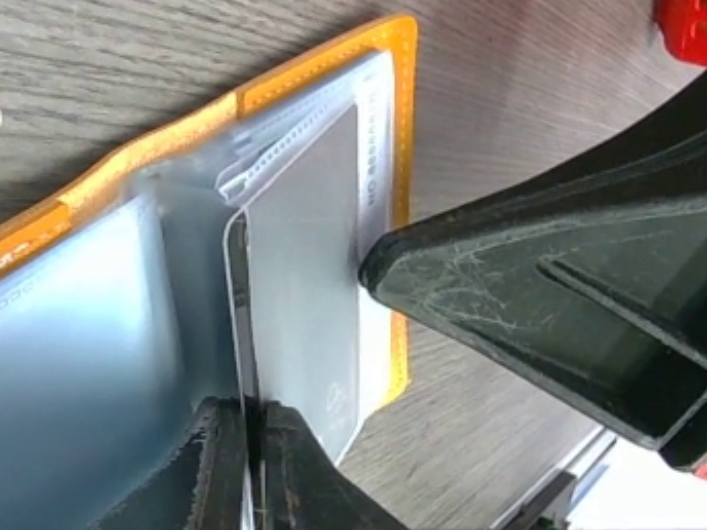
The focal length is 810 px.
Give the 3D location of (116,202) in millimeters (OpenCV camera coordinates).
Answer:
(-35, -9, 118)

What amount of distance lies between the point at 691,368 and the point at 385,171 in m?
0.083

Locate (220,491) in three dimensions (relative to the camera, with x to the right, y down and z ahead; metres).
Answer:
(-0.016, 0.028, 0.097)

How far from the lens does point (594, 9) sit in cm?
32.4

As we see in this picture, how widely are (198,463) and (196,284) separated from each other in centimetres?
3.4

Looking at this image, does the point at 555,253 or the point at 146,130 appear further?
the point at 555,253

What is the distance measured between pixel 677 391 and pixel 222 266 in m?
0.117

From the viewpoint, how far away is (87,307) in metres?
0.111

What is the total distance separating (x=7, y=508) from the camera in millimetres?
103

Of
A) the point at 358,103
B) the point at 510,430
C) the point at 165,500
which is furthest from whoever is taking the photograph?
the point at 510,430

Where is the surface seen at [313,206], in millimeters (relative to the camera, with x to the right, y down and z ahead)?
(-8, -11, 151)

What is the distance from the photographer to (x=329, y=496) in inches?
3.73

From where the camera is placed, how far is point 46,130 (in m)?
0.110

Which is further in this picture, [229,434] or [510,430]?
[510,430]

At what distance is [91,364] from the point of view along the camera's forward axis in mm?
114

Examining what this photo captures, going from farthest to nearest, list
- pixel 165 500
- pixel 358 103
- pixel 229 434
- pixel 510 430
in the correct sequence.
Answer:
pixel 510 430 > pixel 358 103 > pixel 229 434 > pixel 165 500

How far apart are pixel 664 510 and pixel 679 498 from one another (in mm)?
17

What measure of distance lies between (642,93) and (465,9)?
246 millimetres

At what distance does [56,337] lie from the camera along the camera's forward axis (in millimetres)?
107

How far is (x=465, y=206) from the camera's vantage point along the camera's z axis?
7.08 inches

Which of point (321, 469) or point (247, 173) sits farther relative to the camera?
point (247, 173)

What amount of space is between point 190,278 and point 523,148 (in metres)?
0.190

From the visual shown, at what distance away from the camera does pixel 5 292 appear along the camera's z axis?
99 millimetres
